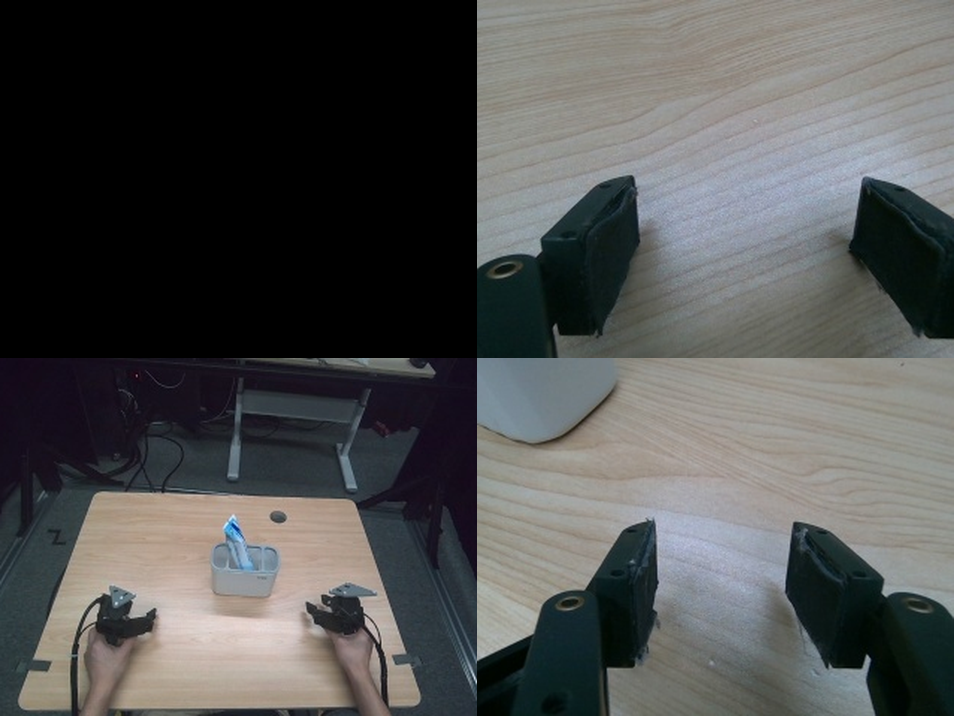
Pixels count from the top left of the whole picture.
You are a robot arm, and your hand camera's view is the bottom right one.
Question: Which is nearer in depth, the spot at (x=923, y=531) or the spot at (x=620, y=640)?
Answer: The spot at (x=620, y=640) is closer.

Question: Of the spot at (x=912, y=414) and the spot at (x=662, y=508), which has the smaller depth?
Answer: The spot at (x=662, y=508) is nearer the lens.

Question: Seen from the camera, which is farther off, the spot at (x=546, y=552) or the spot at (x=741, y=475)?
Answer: The spot at (x=741, y=475) is further.

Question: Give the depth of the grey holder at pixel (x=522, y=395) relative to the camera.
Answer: 5.1 inches or so.

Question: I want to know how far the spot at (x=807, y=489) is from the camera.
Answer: Roughly 5.6 inches.

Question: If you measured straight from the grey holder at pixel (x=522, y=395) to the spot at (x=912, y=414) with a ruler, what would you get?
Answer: 7.2 inches

